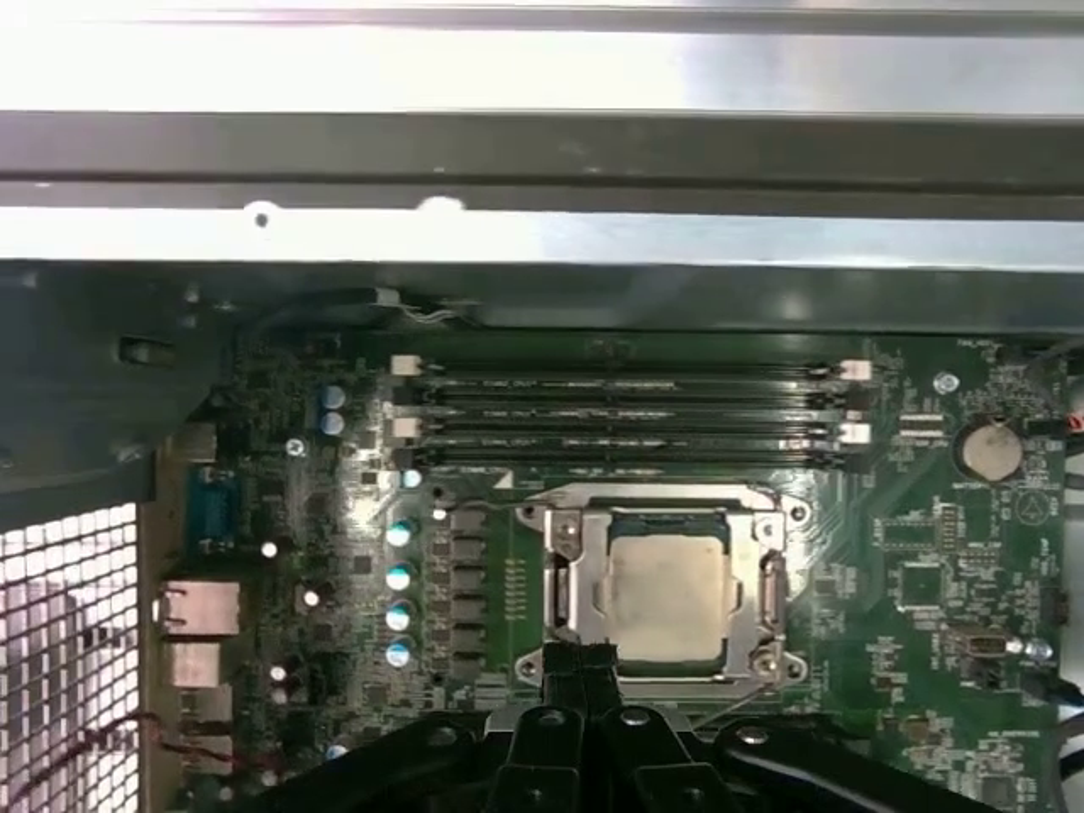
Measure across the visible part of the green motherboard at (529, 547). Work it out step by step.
Real span ~ 30.3 cm
Opposite edges: (189, 528), (1058, 578)
Span in pixels = sqrt((1058 - 189)**2 + (578 - 528)**2) = 870 px
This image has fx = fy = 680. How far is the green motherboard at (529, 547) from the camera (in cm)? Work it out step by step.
Depth = focal length * real span / span in pixels = 680 * 30.3 / 870 = 23.7 cm
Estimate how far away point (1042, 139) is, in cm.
8.5
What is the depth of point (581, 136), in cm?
8.4
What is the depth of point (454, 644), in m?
0.23
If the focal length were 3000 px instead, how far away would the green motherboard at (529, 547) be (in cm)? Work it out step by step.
Depth = focal length * real span / span in pixels = 3000 * 30.3 / 870 = 104.5 cm
